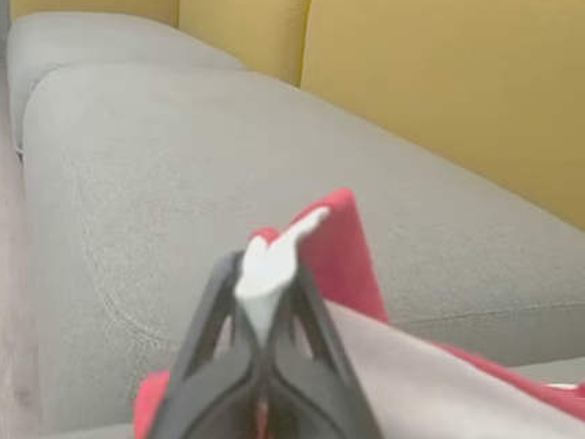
closest to lens, the spot at pixel (220, 69) or the spot at pixel (189, 133): the spot at pixel (189, 133)
viewer distance to the spot at pixel (470, 160): 101 cm
the spot at pixel (90, 36) ↔ the spot at pixel (189, 133) distance: 107 cm
depth diff the spot at pixel (256, 84) - the spot at pixel (110, 363): 82 cm
camera-to-spot at pixel (424, 21) distance: 112 cm
the spot at pixel (90, 36) observed depth: 178 cm
